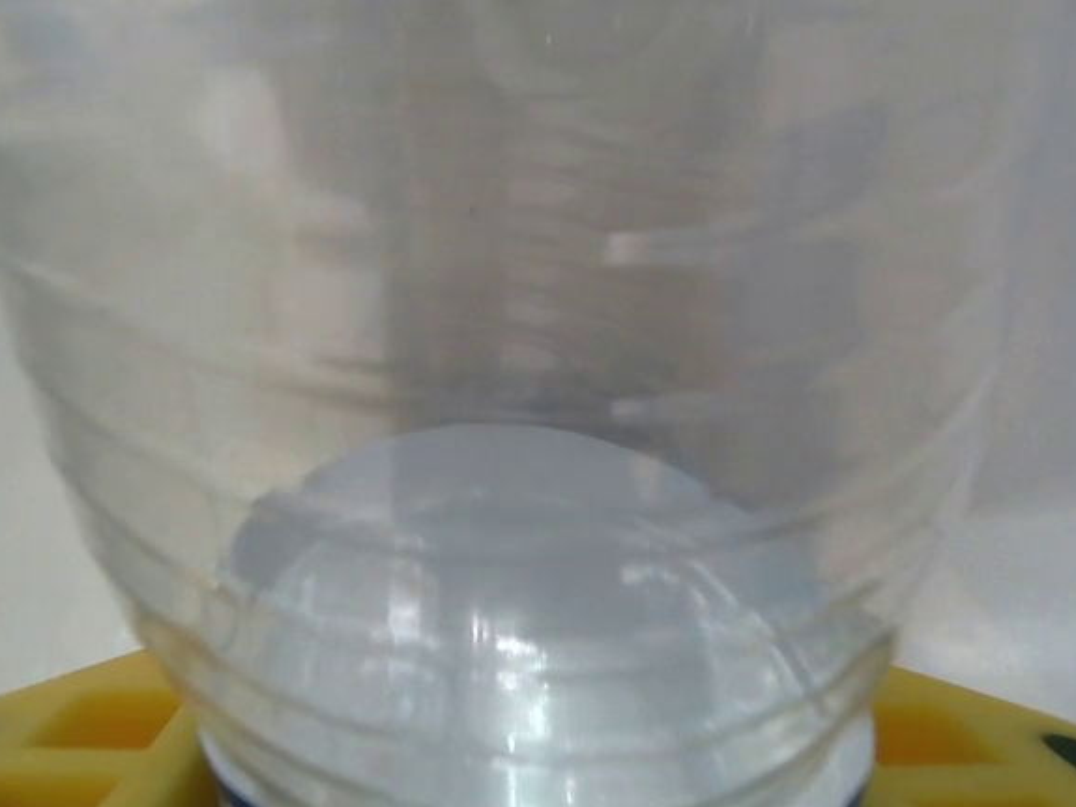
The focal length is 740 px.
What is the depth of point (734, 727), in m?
0.055
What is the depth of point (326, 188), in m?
0.095
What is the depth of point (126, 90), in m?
0.095
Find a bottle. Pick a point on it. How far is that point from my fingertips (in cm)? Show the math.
Where the fingertips would meet: at (506, 650), depth ≈ 9.4 cm
Bottle: at (506, 311), depth ≈ 9.7 cm
Forward = object depth - fingertip depth = 9.7 - 9.4 = 0.3 cm
Right of the fingertips ≈ 0.0 cm
Down from the fingertips ≈ -4.4 cm
Straight-line distance = √(forward² + right² + down²) = √(0.3² + 0.0² + (-4.4)²) = 4.4 cm
